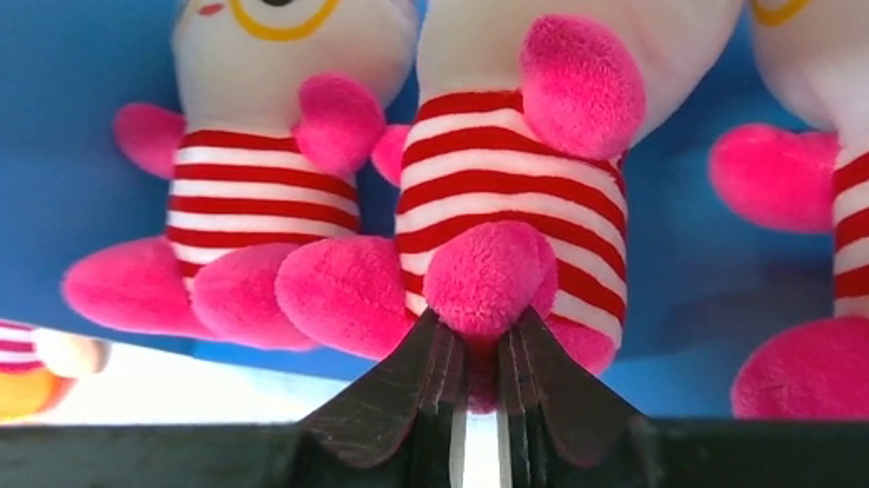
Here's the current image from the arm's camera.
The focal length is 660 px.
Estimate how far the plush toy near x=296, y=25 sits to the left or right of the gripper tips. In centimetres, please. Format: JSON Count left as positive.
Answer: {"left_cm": 6.5}
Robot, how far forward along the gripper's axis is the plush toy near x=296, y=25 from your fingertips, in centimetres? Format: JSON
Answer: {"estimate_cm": 12.7}
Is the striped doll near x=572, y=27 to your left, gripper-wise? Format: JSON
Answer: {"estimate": false}
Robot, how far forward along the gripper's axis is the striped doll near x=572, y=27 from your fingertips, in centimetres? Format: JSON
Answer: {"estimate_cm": 5.4}
